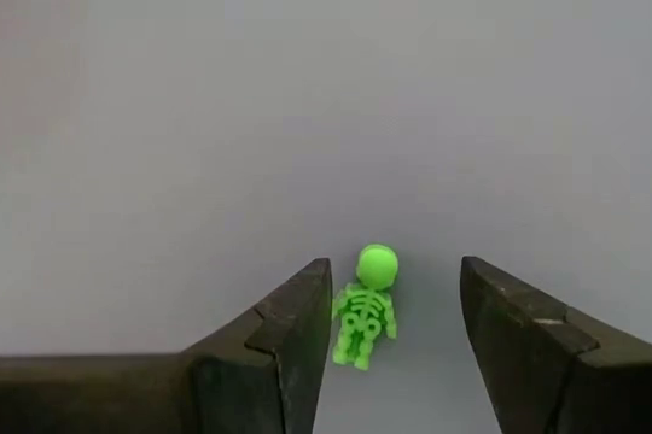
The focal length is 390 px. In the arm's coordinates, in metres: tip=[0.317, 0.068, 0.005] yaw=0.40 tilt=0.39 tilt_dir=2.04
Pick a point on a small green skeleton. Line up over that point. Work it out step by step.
Small green skeleton: pixel (364, 300)
Going straight down, the gripper lands at: (395, 281)
Gap right in the picture: about -0.009 m
Gap up in the picture: about -0.005 m
Picture right, in the arm's axes = (cos(yaw), sin(yaw)) = (cos(0.40), sin(0.40)) = (0.921, 0.389)
Picture up, in the arm's axes = (-sin(yaw), cos(yaw)) = (-0.389, 0.921)
Move = gap right * picture right + gap up * picture up = -0.009 * (0.921, 0.389) + (-0.005) * (-0.389, 0.921) = (-0.006, -0.008) m
New position = tip + move = (0.317, 0.068) + (-0.006, -0.008) = (0.311, 0.060) m
Length of the move = sqrt((-0.006)^2 + (-0.008)^2) = 0.010 m
Lined up to begin with (within 0.02 m)? 0.010 < 0.02, so yes
